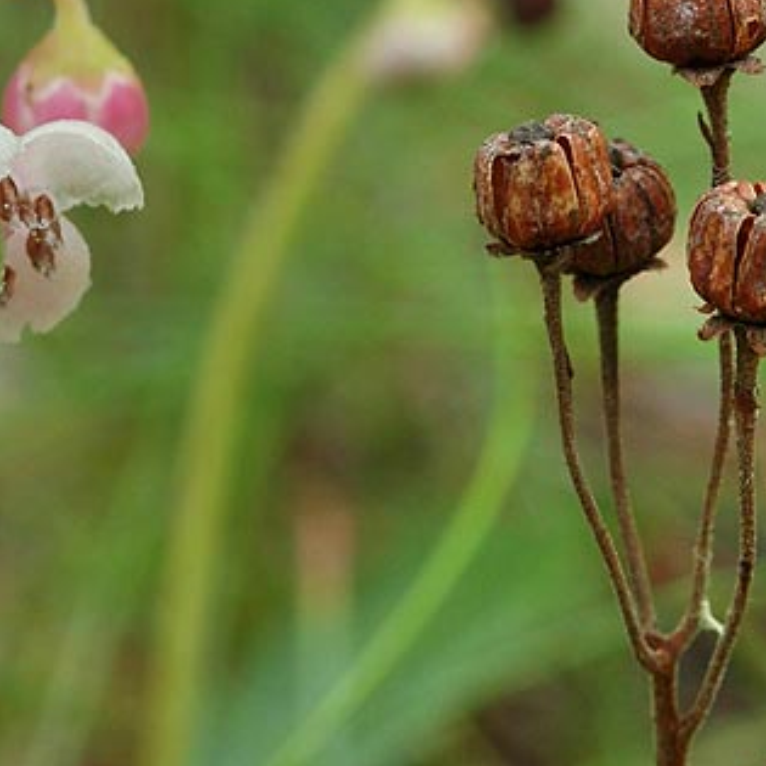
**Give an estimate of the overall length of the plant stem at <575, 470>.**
16 mm.

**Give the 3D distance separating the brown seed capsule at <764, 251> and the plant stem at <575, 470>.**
14 mm.

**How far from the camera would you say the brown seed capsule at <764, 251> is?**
115 mm.

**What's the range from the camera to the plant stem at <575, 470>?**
125 mm.

